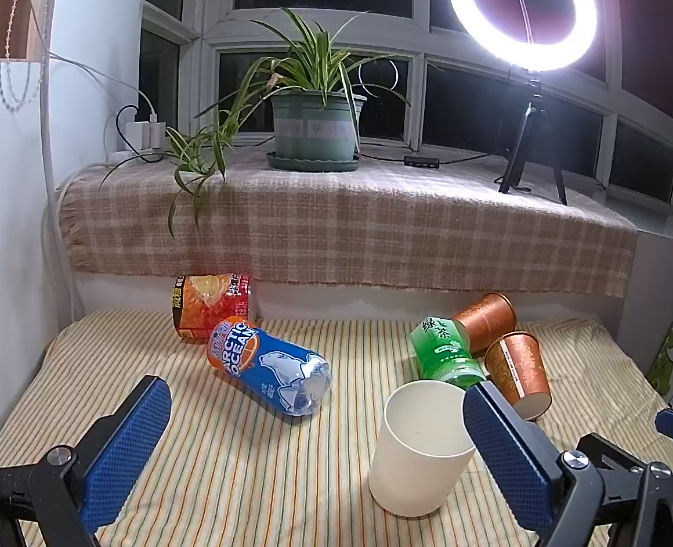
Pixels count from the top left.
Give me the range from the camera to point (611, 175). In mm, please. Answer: 1223
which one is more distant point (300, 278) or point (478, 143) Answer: point (478, 143)
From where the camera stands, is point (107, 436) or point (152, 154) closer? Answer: point (107, 436)
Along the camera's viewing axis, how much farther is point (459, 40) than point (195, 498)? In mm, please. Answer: 783
